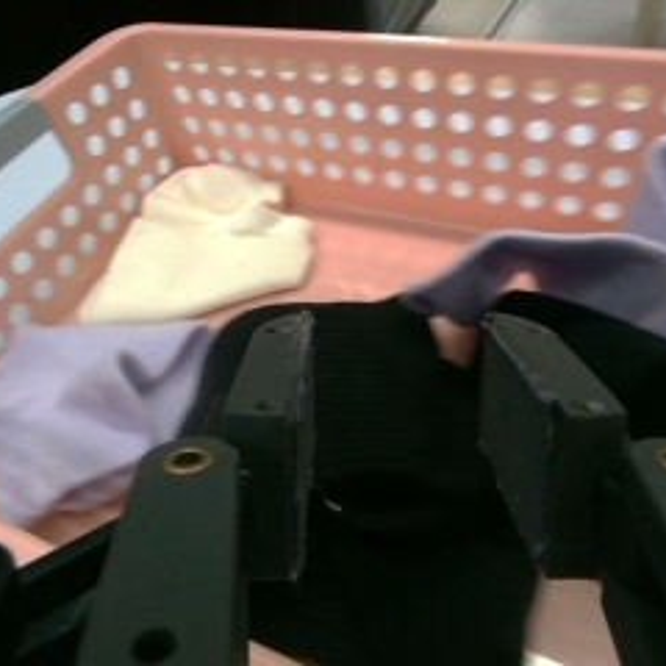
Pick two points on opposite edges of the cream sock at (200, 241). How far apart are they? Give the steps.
Physical span ~ 8.7 cm
Endpoints: (114, 250), (313, 230)
Apparent span = sqrt((313 - 114)**2 + (250 - 230)**2) = 200 px
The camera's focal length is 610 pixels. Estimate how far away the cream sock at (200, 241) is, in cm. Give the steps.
Distance from the camera = focal length * physical span / apparent span = 610 * 8.7 / 200 = 26.5 cm
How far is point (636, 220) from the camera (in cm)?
16.7
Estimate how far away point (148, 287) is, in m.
0.254
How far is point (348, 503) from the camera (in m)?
0.142
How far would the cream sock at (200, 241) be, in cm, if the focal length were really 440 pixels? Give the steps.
Distance from the camera = focal length * physical span / apparent span = 440 * 8.7 / 200 = 19.1 cm
